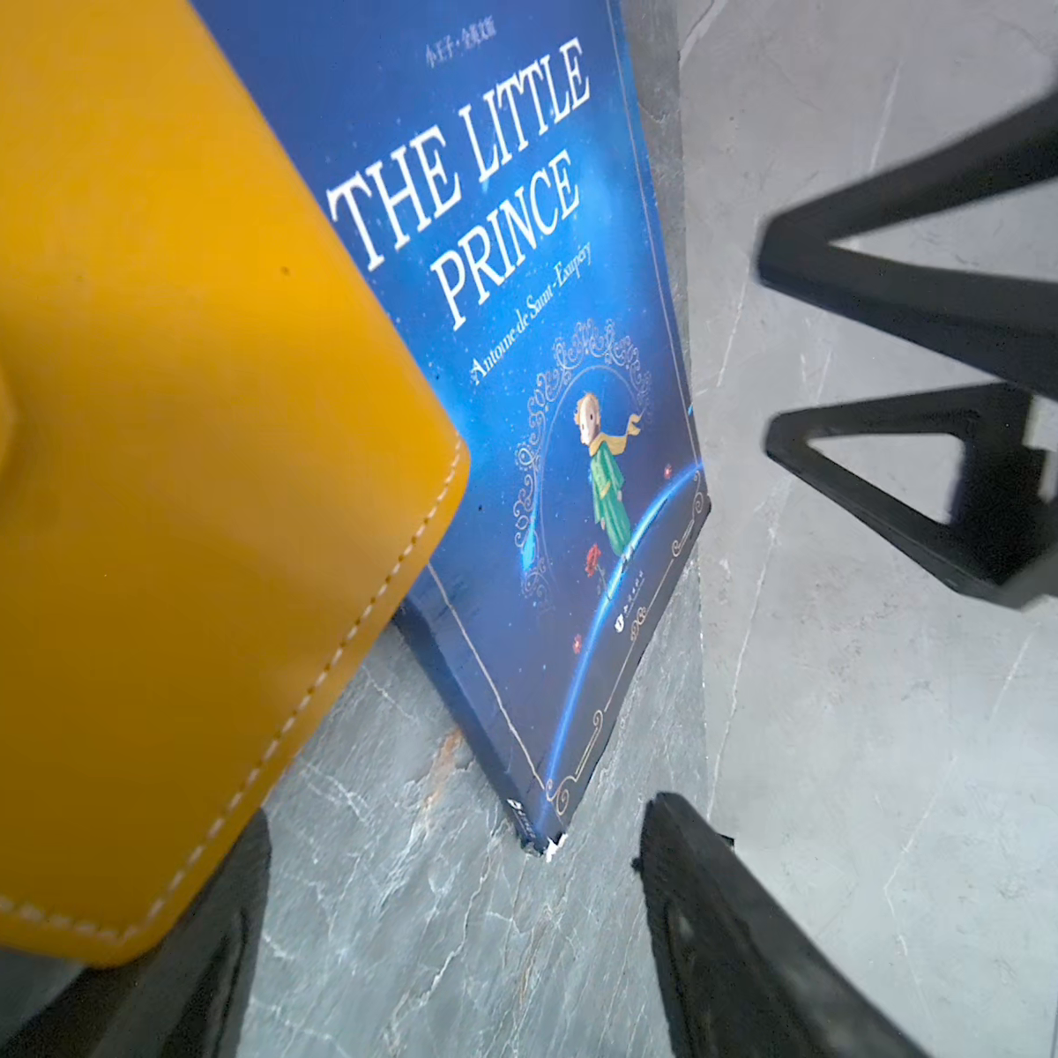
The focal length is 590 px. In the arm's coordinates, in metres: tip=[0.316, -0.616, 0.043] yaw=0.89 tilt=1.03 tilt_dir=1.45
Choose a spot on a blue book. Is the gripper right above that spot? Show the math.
Blue book: pixel (453, 115)
Spot straight below the gripper: (325, 796)
Gap right in the picture ~ 0.021 m
Gap up in the picture ~ 0.124 m
Picture right, in the arm's axes = (cos(yaw), sin(yaw)) = (cos(0.89), sin(0.89)) = (0.629, 0.777)
Picture up, in the arm's axes = (-sin(yaw), cos(yaw)) = (-0.777, 0.629)
Move = gap right * picture right + gap up * picture up = 0.021 * (0.629, 0.777) + 0.124 * (-0.777, 0.629) = (-0.083, 0.094) m
Target = tip + move = (0.316, -0.616) + (-0.083, 0.094) = (0.233, -0.522) m
Length of the move = sqrt((-0.083)**2 + 0.094**2) = 0.125 m
Lined up (within 0.02 m)? 0.125 >= 0.02, so no
